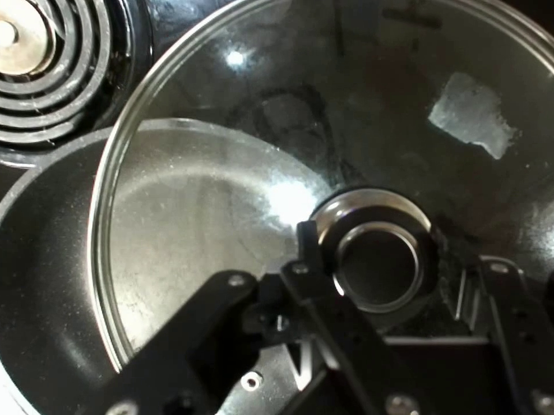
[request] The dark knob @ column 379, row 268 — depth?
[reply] 6.1 inches
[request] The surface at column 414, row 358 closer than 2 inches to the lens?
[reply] No
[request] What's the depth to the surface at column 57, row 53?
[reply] 12.1 inches
